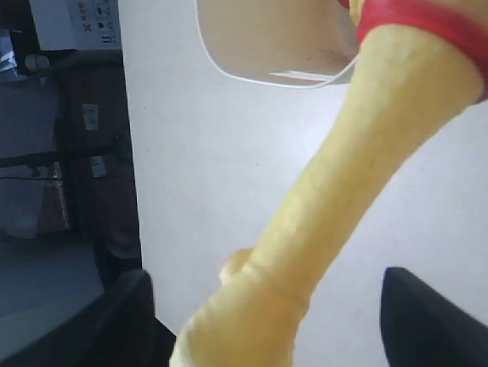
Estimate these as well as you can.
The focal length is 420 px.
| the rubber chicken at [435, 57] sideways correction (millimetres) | right by 54 |
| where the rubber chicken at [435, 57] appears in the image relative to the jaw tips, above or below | above |
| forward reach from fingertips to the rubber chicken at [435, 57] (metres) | 0.04 |
